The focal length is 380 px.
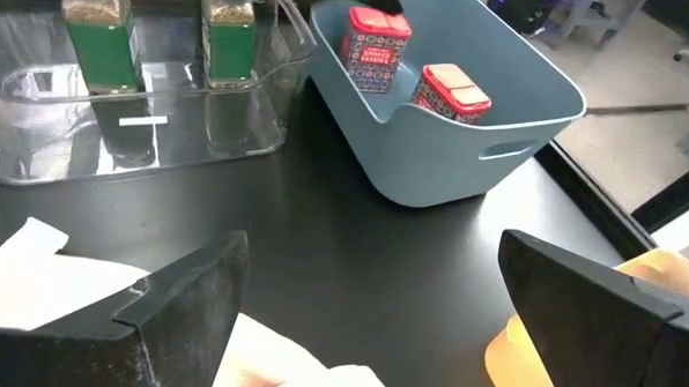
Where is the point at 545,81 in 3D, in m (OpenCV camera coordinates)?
(0.193, -0.108, 0.354)

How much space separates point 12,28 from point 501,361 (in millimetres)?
479

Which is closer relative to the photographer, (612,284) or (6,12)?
(612,284)

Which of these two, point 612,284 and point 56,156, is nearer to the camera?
point 612,284

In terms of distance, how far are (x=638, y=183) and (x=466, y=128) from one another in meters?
2.283

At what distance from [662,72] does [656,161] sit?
1.539 meters

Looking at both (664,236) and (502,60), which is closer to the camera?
(502,60)

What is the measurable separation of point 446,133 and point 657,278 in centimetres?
22.5

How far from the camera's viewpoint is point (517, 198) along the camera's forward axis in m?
0.400

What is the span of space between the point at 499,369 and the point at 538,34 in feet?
11.039

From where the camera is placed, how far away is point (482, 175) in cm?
32.5

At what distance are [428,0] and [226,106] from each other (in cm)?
31.0

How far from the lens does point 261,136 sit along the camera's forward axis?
33.7cm

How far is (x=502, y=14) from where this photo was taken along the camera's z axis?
9.924ft

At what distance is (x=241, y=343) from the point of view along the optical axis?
0.707 feet

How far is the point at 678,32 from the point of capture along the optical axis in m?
3.554

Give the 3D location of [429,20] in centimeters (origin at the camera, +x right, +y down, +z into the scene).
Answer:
(10.8, -22.0, 46.8)

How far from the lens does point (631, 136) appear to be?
7.522 feet

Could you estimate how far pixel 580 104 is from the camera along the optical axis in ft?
1.035

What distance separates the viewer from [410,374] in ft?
0.850

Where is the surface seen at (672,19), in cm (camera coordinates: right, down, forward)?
(314.2, -167.1, 348.4)

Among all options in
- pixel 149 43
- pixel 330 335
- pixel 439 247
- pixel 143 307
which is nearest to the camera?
pixel 143 307

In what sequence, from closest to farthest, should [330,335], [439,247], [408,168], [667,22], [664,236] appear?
[330,335], [408,168], [439,247], [664,236], [667,22]
